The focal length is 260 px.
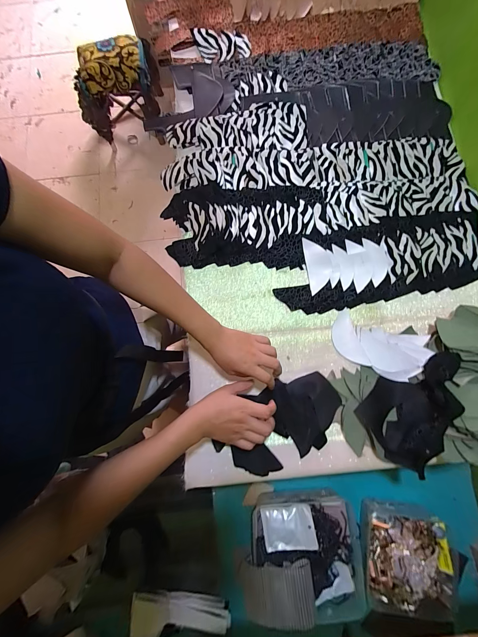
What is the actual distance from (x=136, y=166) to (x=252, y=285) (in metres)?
1.328

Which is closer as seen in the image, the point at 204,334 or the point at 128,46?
the point at 204,334

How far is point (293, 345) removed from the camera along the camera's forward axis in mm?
518

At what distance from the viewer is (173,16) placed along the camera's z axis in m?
0.603

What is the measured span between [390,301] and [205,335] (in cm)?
36.6

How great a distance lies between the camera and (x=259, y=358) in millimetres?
444

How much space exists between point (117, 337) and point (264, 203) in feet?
1.235

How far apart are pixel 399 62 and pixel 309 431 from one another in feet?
2.709

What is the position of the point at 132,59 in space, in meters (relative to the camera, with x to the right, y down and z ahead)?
(-0.461, -1.134, 1.044)

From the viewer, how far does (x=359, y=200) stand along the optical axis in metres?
0.509

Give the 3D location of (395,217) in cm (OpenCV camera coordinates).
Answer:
(31.8, -20.7, 50.3)

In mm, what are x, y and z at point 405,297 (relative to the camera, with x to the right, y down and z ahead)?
(331, -45, 509)

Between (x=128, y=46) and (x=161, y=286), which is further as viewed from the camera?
(x=128, y=46)

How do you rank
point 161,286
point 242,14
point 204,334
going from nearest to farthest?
point 161,286, point 204,334, point 242,14

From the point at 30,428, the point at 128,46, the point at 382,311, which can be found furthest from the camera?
the point at 128,46

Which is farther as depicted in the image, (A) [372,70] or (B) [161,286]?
(A) [372,70]

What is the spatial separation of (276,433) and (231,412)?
0.405 ft

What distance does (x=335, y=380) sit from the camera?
49.3cm

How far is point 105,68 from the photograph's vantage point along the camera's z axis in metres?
1.040

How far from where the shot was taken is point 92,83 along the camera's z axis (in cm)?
106.4

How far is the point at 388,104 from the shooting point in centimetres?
51.8

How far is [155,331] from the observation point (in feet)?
1.851

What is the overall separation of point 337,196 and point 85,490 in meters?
0.618
